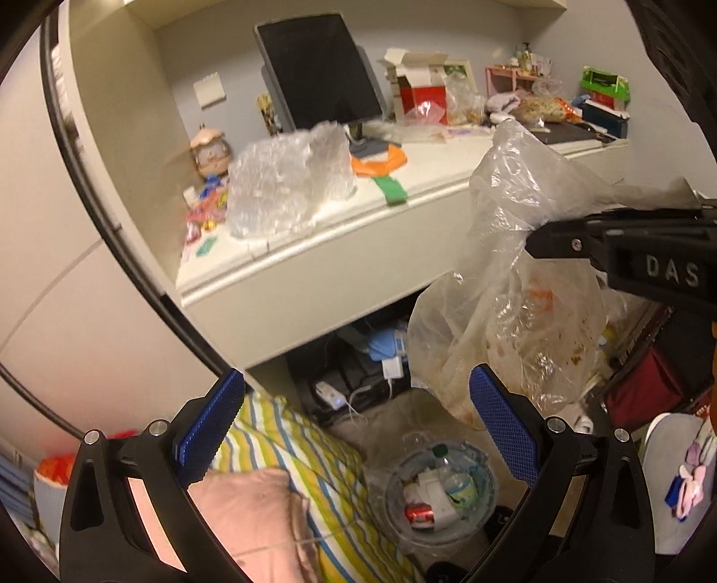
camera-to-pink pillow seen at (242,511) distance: 28.3 centimeters
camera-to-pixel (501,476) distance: 63.6 centimeters
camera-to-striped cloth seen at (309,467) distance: 44.7 centimeters
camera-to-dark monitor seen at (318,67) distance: 45.3 centimeters
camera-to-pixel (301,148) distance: 31.3 centimeters
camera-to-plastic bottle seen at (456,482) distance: 47.8 centimeters
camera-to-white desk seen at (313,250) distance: 36.5 centimeters
